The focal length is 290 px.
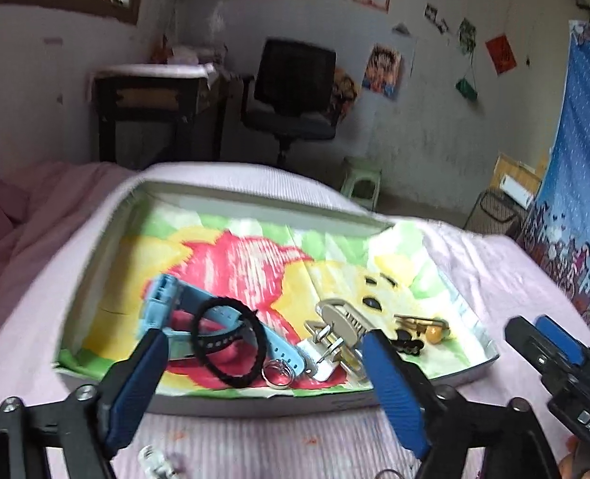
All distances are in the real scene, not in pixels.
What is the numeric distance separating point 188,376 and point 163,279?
6.1 centimetres

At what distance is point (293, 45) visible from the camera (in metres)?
1.518

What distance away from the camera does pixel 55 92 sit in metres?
0.534

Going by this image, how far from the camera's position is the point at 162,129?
4.990 ft

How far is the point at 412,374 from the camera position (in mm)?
77

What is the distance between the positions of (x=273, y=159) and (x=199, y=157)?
52.8cm

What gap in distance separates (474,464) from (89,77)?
1186mm

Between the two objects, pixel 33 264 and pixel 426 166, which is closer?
pixel 33 264

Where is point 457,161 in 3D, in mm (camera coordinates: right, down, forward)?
(1429, -688, 2226)

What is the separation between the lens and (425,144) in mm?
2139

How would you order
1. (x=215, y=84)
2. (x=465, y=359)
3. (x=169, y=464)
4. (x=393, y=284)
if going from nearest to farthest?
(x=169, y=464) → (x=465, y=359) → (x=393, y=284) → (x=215, y=84)

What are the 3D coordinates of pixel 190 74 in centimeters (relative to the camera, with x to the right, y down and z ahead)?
(-29.6, -49.8, 73.4)

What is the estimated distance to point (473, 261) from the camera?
51.7 cm

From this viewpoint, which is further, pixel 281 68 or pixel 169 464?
pixel 281 68

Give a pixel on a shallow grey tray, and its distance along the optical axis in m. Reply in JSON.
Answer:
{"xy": [218, 401], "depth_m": 0.123}

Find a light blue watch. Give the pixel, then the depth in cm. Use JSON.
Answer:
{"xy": [169, 304], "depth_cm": 15.0}

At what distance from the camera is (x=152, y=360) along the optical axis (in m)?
0.083

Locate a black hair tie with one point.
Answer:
(228,343)

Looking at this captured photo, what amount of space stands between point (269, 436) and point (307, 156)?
2.101 meters

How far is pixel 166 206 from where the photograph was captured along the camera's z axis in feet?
1.005

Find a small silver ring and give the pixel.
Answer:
(278,372)
